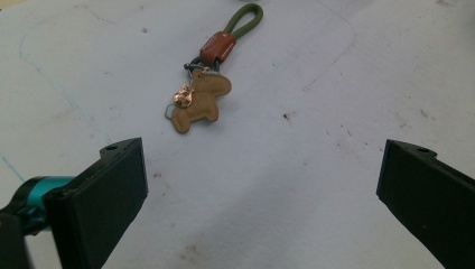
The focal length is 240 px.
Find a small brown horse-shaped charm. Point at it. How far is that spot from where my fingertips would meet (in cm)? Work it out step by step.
Where the fingertips would meet: at (258, 150), depth: about 11.4 cm
Small brown horse-shaped charm: at (195, 109), depth: about 19.0 cm
Forward = object depth - fingertip depth = 19.0 - 11.4 = 7.6 cm
Right of the fingertips: about -4.3 cm
Down from the fingertips: about -2.7 cm
Straight-line distance = sqrt(forward^2 + right^2 + down^2) = sqrt(7.6^2 + (-4.3)^2 + (-2.7)^2) = 9.1 cm
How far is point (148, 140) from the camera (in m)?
0.180
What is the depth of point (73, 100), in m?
0.185
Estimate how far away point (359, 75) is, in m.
0.248
